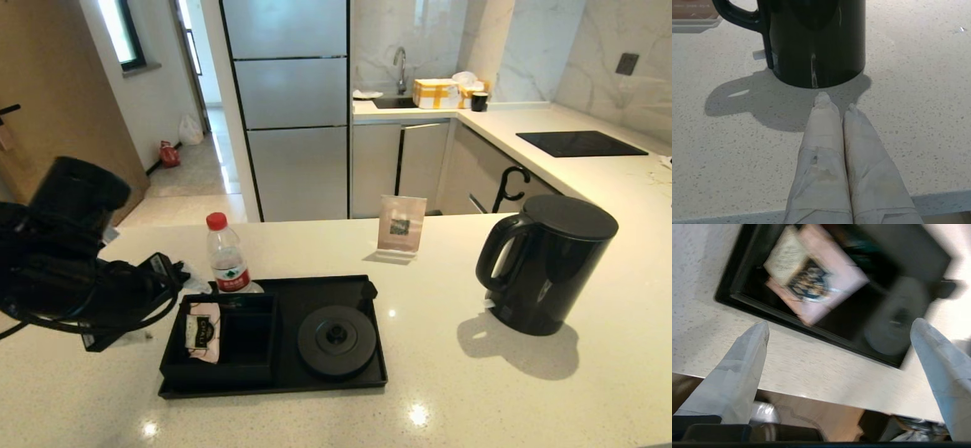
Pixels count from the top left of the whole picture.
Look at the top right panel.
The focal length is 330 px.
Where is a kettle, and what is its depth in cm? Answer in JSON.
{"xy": [811, 16], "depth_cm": 37.7}
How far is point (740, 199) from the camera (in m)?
0.324
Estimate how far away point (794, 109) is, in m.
0.416
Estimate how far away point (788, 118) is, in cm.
40.5
